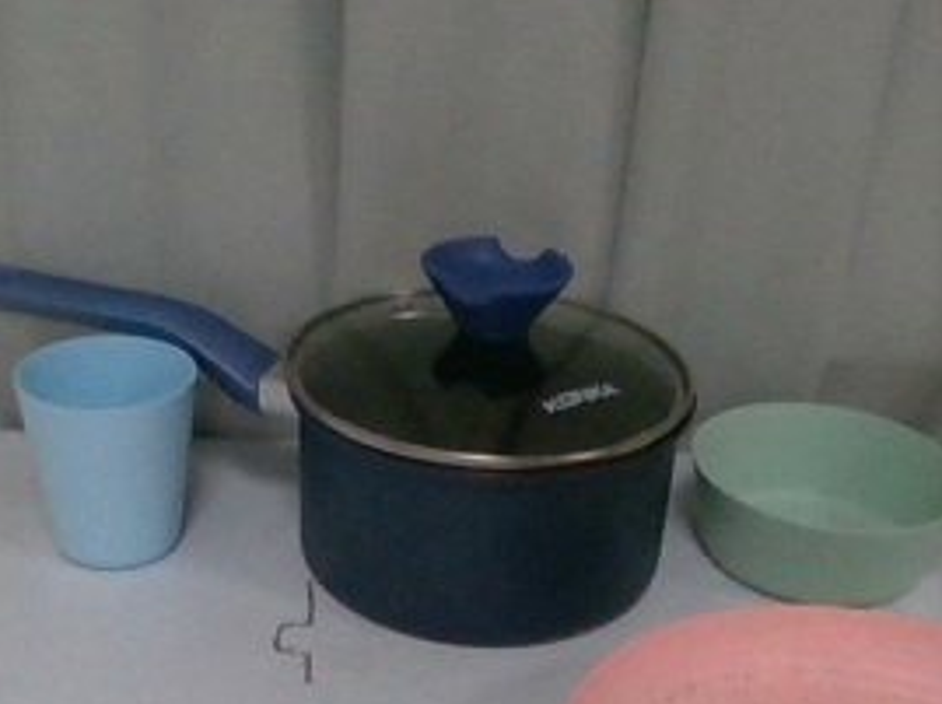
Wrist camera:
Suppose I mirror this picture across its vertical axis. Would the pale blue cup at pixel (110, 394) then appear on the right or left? right
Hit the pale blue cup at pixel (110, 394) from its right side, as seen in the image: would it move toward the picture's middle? no
